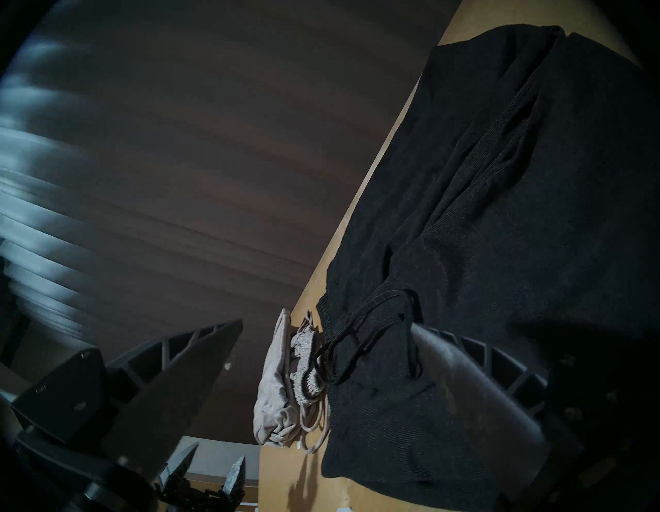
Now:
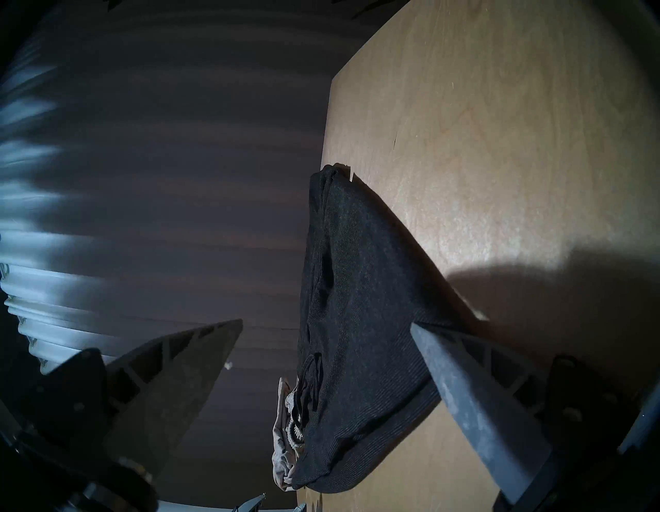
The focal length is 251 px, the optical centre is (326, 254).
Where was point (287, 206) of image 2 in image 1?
[326, 112]
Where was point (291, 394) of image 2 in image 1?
[306, 333]
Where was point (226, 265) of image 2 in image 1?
[230, 165]
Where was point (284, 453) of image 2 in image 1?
[285, 408]
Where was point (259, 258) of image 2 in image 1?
[272, 167]
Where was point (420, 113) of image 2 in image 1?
out of view
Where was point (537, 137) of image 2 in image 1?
out of view
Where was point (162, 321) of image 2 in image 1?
[138, 214]
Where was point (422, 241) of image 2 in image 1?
out of view
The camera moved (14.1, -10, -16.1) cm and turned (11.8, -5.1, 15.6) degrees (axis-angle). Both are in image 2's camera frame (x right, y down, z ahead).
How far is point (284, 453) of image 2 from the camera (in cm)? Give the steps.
In image 1: (285, 408)
Lens distortion: too large to triangulate
Depth ≈ 50.1 cm
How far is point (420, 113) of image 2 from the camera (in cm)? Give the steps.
In image 1: out of view, so can't triangulate
Depth ≈ 15.5 cm
